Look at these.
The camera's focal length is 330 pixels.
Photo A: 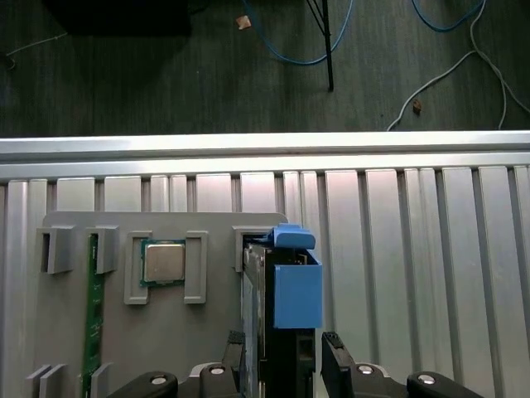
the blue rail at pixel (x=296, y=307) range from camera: 13.4 cm.
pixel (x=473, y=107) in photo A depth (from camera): 126.1 cm.
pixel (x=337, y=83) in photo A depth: 120.5 cm.
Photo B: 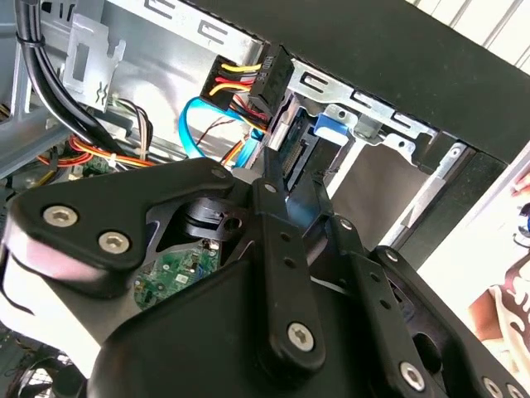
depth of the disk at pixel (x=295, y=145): 17.7 cm.
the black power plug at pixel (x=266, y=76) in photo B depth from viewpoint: 12.5 cm.
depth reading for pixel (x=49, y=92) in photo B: 18.5 cm.
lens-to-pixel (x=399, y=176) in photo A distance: 32.1 cm.
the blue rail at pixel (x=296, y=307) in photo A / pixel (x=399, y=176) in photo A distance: 23.2 cm.
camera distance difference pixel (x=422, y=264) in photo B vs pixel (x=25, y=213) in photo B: 12.2 cm.
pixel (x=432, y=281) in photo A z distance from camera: 30.6 cm.
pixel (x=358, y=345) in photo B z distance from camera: 7.6 cm.
